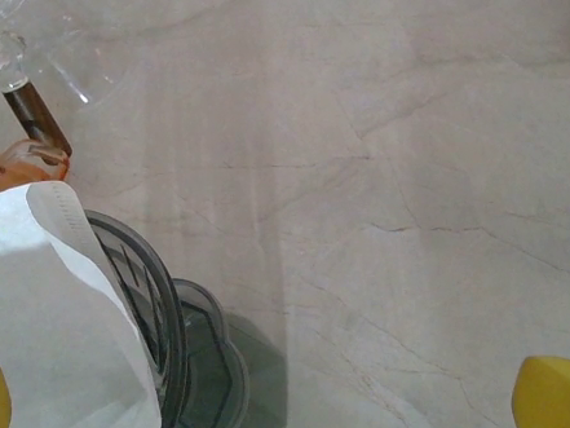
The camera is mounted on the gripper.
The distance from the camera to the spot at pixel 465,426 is 27.3 centimeters.
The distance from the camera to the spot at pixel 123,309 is 14.6 centimeters.
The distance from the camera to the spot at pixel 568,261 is 28.9 centimeters.
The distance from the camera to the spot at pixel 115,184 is 37.9 centimeters.
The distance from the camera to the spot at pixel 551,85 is 32.8 centimeters.
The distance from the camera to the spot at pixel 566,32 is 33.8 centimeters.
